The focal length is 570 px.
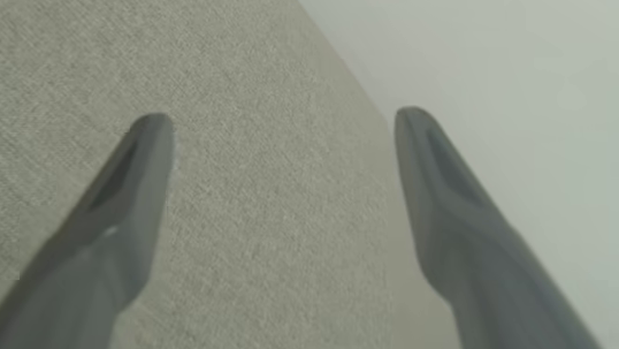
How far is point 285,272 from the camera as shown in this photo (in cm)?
27.8

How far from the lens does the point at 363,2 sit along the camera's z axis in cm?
61.0

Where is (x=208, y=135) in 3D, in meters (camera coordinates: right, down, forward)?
(-0.047, -0.018, 0.265)

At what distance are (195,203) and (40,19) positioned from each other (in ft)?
0.314

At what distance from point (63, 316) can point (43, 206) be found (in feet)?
0.428

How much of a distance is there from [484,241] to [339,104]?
13.05 inches

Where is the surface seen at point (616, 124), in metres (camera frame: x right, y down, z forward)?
(0.371, -0.059, 0.675)

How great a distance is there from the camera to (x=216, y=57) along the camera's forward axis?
0.957ft

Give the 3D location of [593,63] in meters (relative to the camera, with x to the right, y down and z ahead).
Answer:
(0.322, -0.124, 0.625)

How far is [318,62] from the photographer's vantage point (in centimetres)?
40.2

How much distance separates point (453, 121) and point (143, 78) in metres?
0.523

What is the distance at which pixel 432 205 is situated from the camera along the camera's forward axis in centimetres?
8.6

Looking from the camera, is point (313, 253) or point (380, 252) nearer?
point (313, 253)

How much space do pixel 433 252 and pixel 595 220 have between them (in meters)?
0.793

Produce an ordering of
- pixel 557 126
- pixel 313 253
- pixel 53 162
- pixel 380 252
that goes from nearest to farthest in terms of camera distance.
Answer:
pixel 53 162, pixel 313 253, pixel 380 252, pixel 557 126

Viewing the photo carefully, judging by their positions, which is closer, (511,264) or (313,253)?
(511,264)

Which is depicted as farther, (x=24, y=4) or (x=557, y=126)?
(x=557, y=126)

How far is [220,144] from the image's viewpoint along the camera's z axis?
269 millimetres

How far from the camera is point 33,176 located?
187mm

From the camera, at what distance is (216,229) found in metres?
0.249

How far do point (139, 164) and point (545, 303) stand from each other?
0.062m

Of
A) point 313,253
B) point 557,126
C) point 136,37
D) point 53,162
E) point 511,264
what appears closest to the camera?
point 511,264

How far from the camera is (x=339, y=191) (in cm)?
35.1
